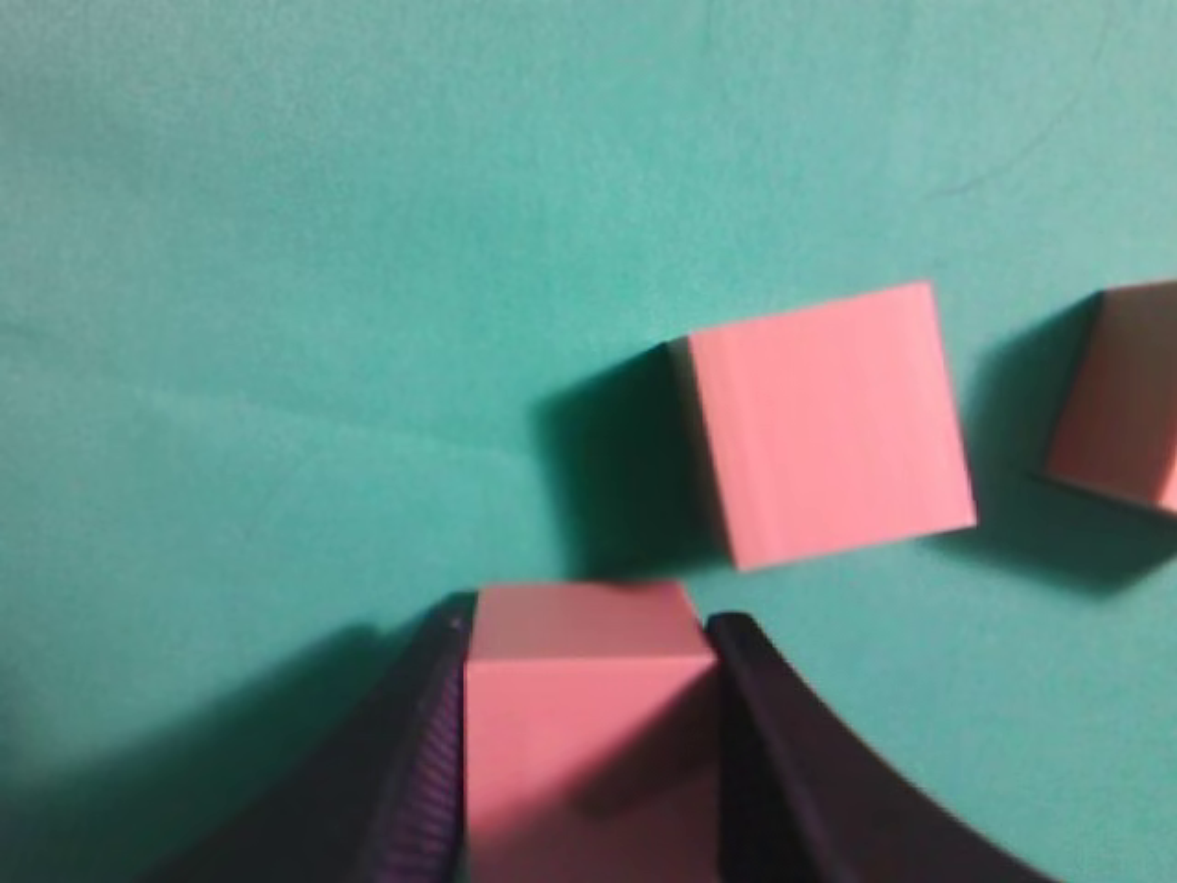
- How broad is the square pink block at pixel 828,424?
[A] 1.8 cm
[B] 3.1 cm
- [B] 3.1 cm
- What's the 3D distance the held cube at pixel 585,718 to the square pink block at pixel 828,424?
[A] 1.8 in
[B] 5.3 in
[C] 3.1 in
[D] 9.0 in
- [A] 1.8 in
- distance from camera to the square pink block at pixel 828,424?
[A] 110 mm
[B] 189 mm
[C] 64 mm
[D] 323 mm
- [A] 110 mm
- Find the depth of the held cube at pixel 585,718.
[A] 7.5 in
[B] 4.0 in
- [B] 4.0 in
